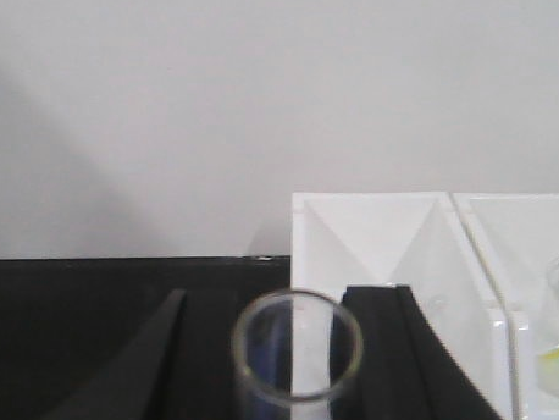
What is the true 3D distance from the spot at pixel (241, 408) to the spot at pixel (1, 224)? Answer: approximately 665 mm
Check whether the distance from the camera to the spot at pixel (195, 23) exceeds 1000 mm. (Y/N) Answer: N
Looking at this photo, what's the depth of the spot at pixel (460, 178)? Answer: approximately 642 mm
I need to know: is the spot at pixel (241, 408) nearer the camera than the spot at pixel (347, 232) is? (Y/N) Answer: Y
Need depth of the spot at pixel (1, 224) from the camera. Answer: approximately 679 mm
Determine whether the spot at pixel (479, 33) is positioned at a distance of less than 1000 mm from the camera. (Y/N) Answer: Y
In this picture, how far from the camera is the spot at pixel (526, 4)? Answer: approximately 551 mm
